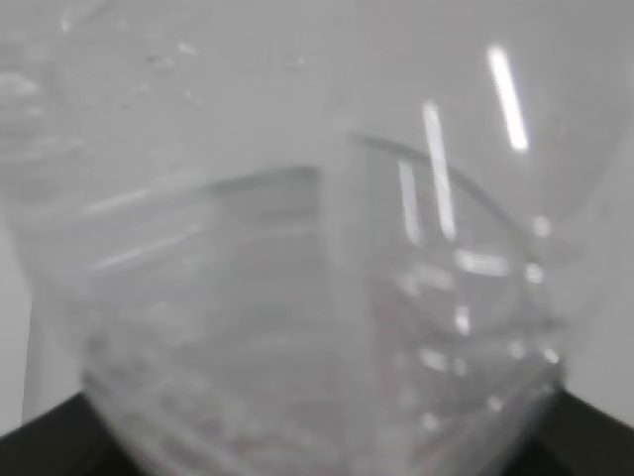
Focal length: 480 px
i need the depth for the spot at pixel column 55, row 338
45.7 cm
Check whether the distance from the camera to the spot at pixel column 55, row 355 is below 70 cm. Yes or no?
Yes
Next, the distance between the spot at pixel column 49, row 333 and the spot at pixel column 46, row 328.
0.6 cm
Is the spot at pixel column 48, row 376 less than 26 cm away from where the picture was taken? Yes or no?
No
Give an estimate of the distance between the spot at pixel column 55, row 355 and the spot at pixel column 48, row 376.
1.9 cm
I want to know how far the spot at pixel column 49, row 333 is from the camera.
46.1 cm
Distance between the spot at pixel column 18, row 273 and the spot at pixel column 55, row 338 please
6.9 cm
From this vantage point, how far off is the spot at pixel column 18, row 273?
44.5 cm
